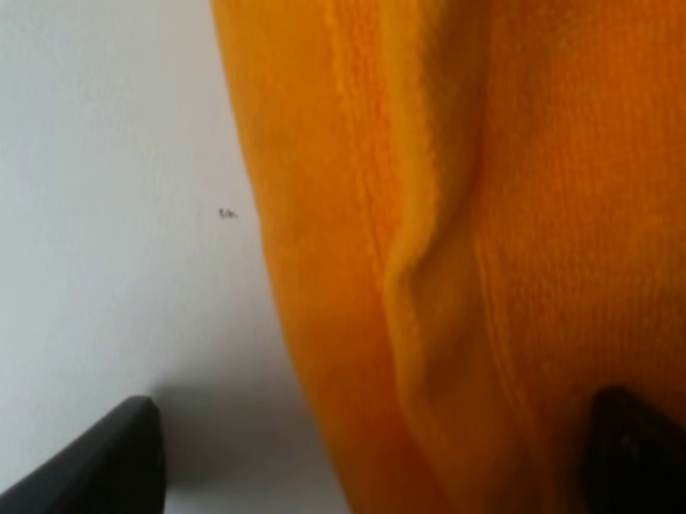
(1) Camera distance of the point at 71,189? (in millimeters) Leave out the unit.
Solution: 123
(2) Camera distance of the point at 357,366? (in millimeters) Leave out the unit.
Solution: 113
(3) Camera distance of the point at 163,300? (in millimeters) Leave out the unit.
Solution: 127
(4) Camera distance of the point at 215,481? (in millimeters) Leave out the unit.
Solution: 133
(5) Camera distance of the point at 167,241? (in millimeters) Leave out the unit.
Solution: 125
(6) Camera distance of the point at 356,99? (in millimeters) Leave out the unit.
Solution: 103
